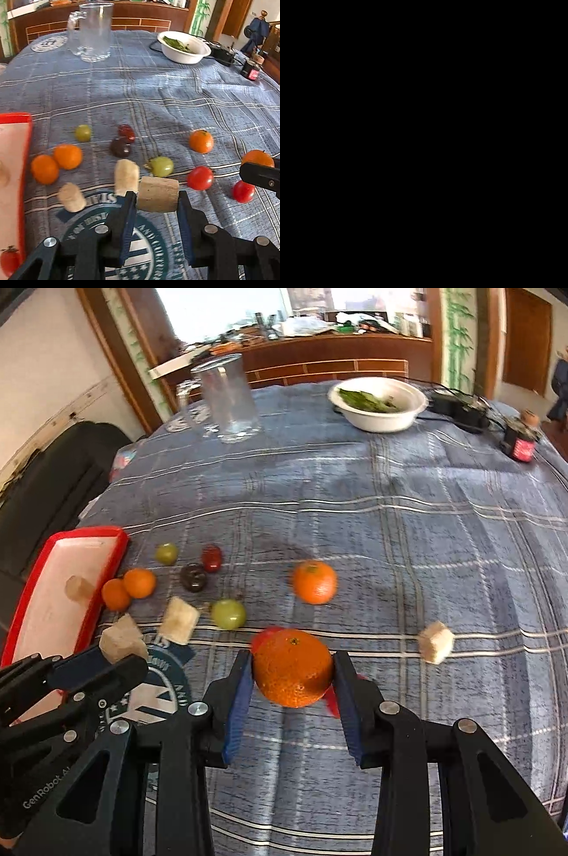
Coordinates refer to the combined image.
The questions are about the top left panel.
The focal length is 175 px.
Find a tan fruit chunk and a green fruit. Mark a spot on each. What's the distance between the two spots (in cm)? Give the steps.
Tan fruit chunk: pixel (157, 198), depth ≈ 10.9 cm
Green fruit: pixel (161, 166), depth ≈ 21.1 cm
Offset in the image plane ≈ 1.3 cm
Depth offset = 21.1 - 10.9 = 10.2 cm
Total distance = sqrt(offset in the image plane^2 + depth offset^2) = sqrt(1.3^2 + 10.2^2) = 10.3 cm
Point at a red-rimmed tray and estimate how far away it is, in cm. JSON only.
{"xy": [23, 164], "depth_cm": 16.5}
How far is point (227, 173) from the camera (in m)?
0.245
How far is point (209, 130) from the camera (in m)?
0.275
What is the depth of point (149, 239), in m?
0.174
